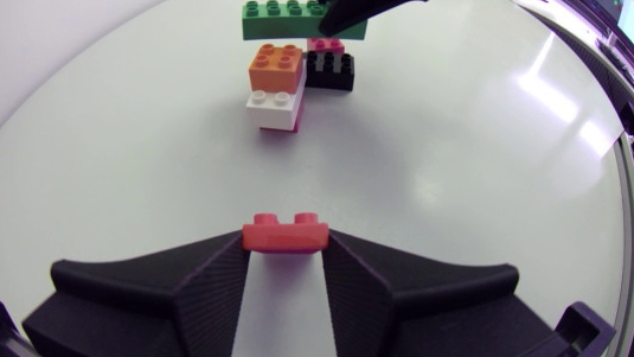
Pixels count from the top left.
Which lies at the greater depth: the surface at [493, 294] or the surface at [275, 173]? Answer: The surface at [275, 173]
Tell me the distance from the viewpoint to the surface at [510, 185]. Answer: Roughly 0.188 m
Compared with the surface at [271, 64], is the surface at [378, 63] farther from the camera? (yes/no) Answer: Yes
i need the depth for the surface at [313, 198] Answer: Roughly 0.179 m
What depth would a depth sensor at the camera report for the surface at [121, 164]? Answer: Roughly 0.187 m
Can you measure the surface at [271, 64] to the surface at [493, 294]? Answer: Roughly 0.169 m
